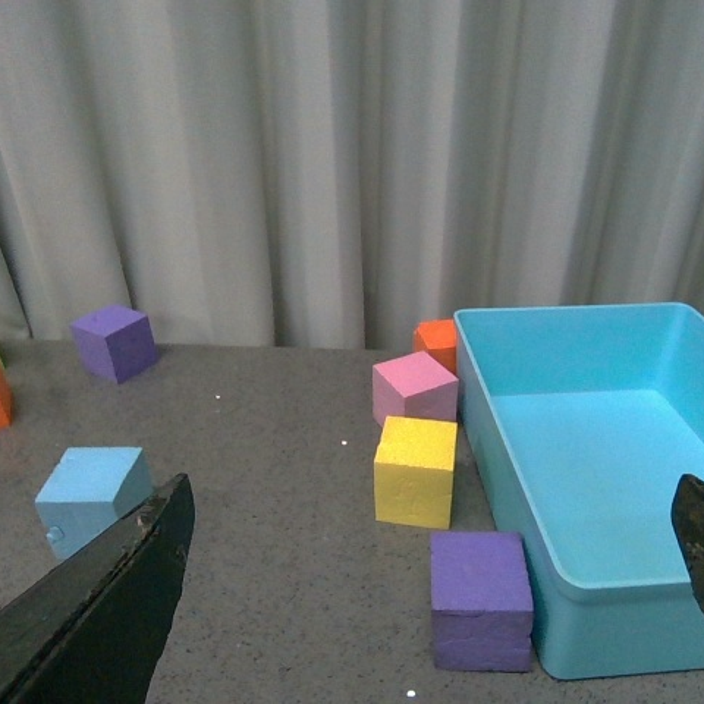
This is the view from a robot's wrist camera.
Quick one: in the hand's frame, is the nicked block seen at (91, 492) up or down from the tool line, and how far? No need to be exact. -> 21 centimetres down.
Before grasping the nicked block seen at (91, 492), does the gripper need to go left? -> Yes.
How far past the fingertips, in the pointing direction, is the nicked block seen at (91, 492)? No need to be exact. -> Roughly 23 centimetres.
